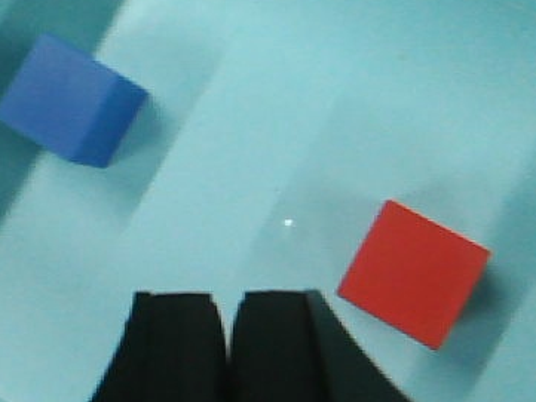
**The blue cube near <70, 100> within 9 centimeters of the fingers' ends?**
No.

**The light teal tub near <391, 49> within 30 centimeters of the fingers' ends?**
Yes.

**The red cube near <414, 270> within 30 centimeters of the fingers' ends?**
Yes.

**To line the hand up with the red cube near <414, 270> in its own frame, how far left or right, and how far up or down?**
Right by 6.0 centimeters, then down by 4.8 centimeters.

